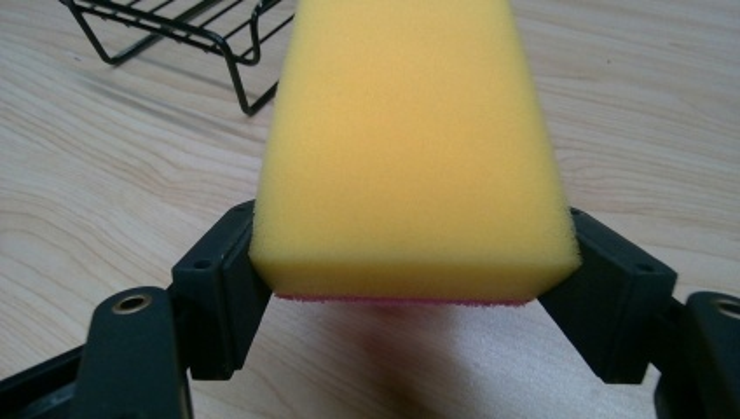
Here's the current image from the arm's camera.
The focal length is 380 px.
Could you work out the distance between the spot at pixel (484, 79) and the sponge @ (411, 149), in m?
Just about 0.029 metres.

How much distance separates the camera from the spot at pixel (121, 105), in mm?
Estimated at 212 millimetres.

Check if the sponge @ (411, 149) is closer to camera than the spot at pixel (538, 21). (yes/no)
Yes.

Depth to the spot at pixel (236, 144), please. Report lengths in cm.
The spot at pixel (236, 144) sits about 19.3 centimetres away.

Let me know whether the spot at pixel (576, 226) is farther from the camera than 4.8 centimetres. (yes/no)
Yes.

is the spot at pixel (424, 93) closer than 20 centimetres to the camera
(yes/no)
Yes.

